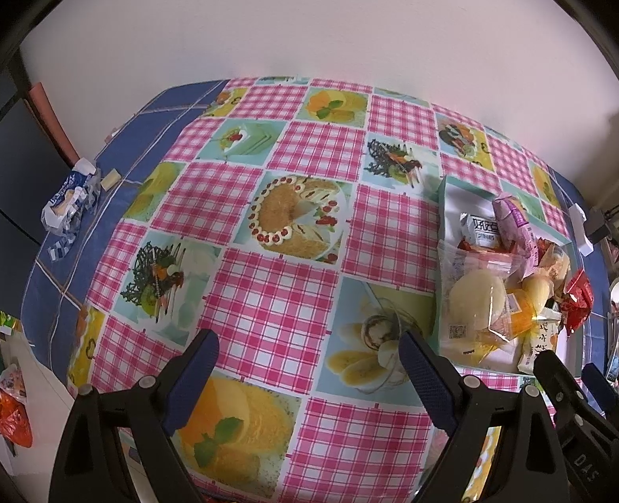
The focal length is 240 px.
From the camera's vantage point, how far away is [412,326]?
0.216 m

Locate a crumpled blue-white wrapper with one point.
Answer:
(69,201)

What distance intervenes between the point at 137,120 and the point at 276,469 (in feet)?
2.344

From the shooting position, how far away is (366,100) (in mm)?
385

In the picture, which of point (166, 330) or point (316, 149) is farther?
point (316, 149)

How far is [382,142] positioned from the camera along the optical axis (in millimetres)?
338

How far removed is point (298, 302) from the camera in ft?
0.752

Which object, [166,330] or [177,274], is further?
[177,274]

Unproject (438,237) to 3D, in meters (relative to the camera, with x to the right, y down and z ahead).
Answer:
(0.154, -0.019, 0.262)

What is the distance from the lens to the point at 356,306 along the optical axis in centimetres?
22.7

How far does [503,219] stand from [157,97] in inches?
31.54

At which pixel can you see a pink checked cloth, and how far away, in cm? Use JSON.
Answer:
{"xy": [269, 302], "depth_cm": 22.9}

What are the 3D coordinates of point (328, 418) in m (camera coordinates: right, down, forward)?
(0.017, 0.146, 0.176)

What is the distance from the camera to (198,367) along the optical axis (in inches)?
3.26

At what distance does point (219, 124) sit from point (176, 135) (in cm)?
8.6

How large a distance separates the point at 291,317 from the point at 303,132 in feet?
0.913

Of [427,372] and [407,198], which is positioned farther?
[407,198]

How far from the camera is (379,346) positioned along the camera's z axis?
208mm

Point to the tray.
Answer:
(445,199)

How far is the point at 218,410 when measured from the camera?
0.177 m
